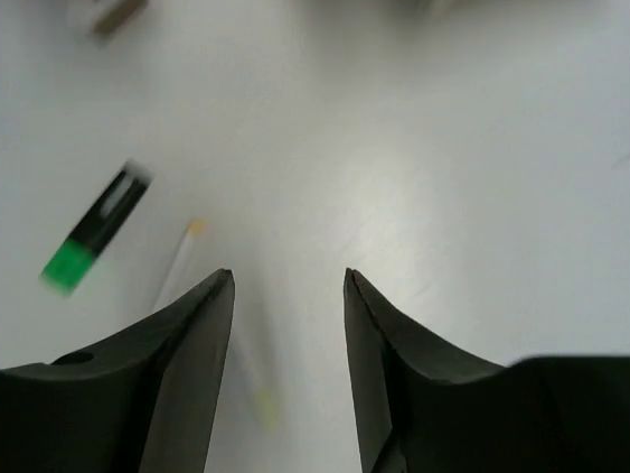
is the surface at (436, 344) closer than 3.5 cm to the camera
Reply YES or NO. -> NO
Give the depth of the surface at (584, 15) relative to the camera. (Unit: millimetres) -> 358
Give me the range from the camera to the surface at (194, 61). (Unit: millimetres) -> 347
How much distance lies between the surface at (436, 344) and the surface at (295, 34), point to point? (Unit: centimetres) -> 32.5
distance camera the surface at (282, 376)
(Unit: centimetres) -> 32.8
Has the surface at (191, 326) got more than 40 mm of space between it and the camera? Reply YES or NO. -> YES
